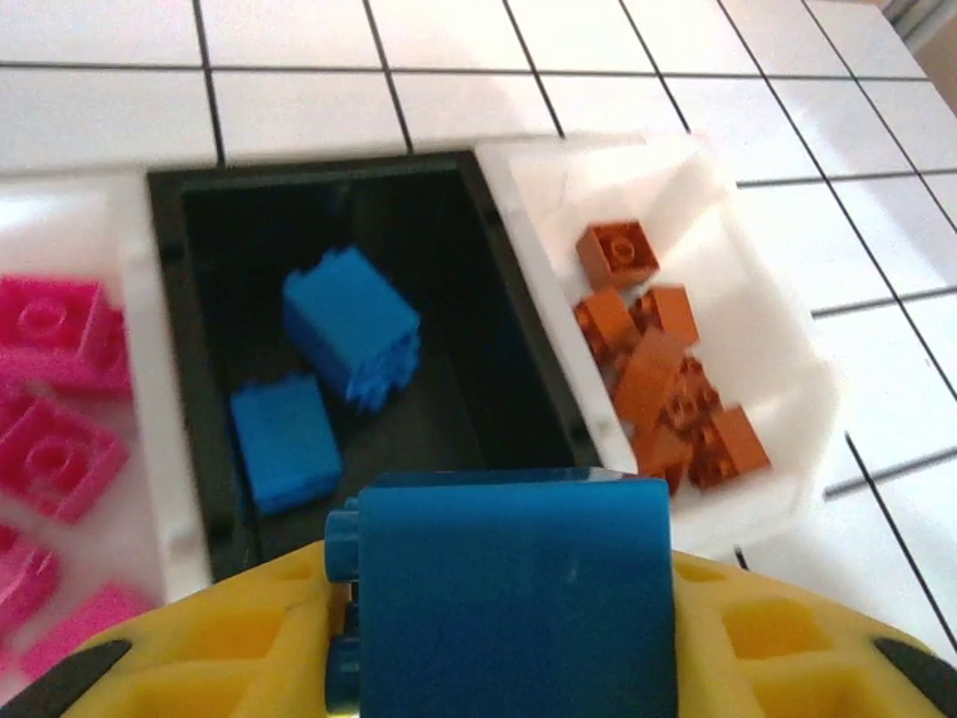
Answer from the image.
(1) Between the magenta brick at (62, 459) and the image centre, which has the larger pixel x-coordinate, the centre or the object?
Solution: the centre
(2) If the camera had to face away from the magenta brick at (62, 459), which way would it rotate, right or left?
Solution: right
